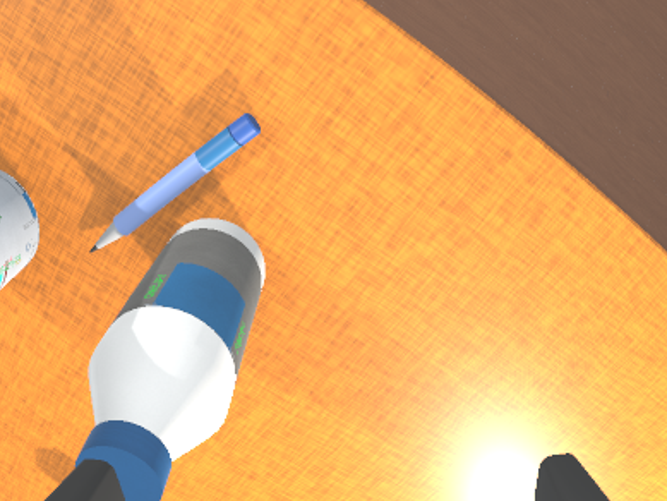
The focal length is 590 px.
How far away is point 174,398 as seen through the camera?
19.5 cm

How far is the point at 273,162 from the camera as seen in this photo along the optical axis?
299mm

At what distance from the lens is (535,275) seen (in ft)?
1.052

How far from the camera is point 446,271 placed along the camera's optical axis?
321 millimetres

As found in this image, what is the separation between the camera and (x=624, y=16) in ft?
3.444

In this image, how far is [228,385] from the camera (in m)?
0.220

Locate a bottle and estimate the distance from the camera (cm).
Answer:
[174,356], 20.3 cm

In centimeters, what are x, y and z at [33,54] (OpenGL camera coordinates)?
(-16.1, 10.2, -27.8)

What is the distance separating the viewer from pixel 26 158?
301 millimetres

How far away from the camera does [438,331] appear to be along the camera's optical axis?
0.336 m

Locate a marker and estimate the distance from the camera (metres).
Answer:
(180,179), 0.291 metres
